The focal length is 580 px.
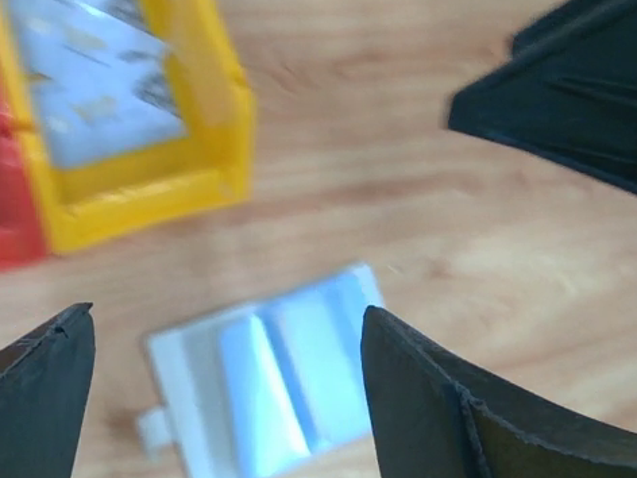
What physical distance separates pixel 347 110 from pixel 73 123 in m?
0.191

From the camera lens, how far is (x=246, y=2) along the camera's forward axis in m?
0.408

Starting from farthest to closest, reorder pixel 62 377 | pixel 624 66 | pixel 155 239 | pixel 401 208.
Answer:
1. pixel 401 208
2. pixel 155 239
3. pixel 624 66
4. pixel 62 377

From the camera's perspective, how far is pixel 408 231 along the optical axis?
0.430 metres

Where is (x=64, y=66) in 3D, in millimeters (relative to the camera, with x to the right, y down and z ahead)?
(-156, -106, 340)

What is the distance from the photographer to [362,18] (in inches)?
17.60

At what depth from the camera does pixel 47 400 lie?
10.2 cm

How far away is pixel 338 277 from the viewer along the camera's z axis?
0.395 meters

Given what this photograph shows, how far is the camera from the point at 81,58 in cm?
34.6

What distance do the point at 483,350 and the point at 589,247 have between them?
134 millimetres

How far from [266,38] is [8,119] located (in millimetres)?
207

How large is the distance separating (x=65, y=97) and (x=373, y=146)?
21.4 centimetres

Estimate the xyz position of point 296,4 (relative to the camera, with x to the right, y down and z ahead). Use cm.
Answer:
(-1.7, -16.9, 42.5)

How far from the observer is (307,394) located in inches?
14.05

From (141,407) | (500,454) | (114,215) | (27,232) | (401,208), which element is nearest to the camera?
(500,454)

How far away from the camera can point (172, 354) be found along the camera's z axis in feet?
1.125

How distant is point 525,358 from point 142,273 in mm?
287

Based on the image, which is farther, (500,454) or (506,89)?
(506,89)

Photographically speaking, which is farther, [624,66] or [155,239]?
[155,239]

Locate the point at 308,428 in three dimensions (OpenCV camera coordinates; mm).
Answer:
(-7, 115, 354)

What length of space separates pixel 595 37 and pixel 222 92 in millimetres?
192

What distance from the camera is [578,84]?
0.182m
